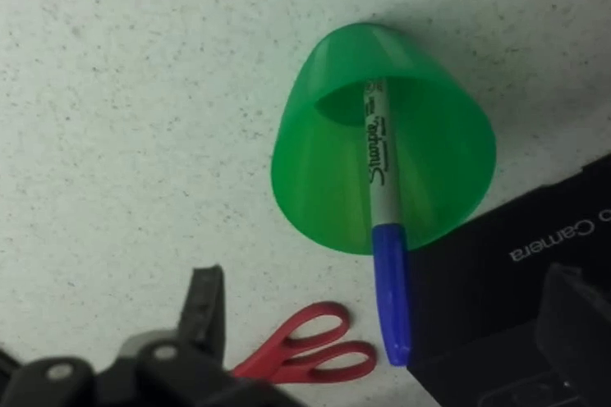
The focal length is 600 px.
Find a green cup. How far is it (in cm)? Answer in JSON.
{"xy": [323, 188], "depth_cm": 24.9}
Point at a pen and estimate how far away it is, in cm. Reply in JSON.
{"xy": [385, 214], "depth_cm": 22.3}
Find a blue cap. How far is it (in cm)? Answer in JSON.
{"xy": [392, 292], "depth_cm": 21.3}
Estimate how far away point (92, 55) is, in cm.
26.9
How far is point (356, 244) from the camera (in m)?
0.233
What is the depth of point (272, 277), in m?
0.355
